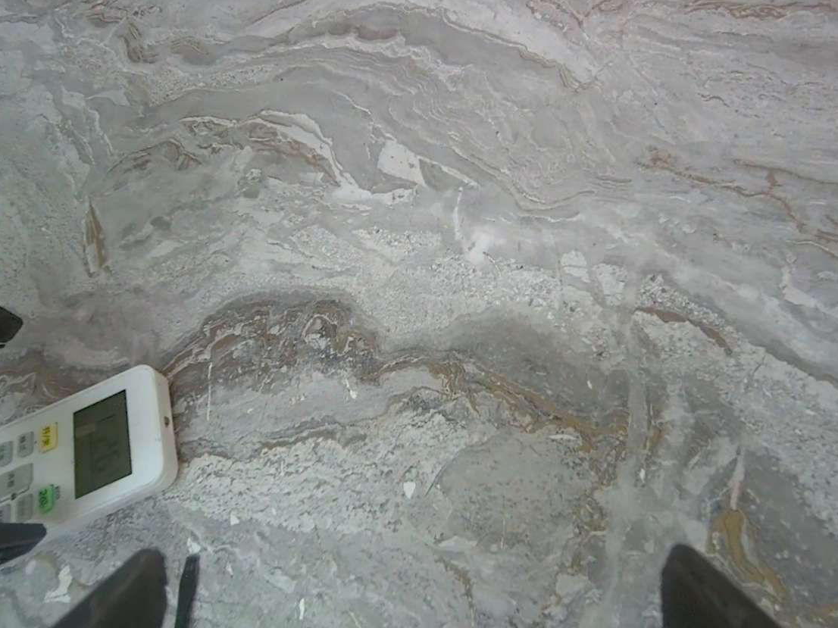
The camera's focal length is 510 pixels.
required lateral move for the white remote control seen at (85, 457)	left
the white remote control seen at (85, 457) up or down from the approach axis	down
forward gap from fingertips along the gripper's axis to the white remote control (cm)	11.1
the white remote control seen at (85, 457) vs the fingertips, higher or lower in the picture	higher
